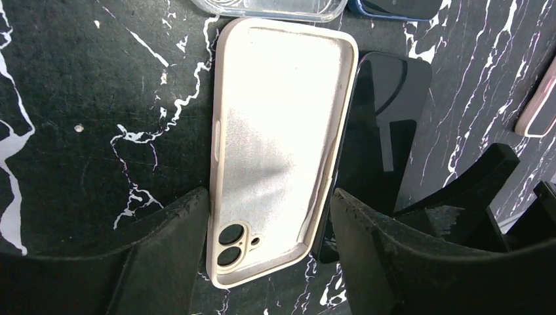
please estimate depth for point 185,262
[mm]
112 mm
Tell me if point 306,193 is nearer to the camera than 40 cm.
Yes
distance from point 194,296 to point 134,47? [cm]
15 cm
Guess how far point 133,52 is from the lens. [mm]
106 mm
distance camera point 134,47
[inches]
4 in
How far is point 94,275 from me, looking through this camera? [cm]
6 cm
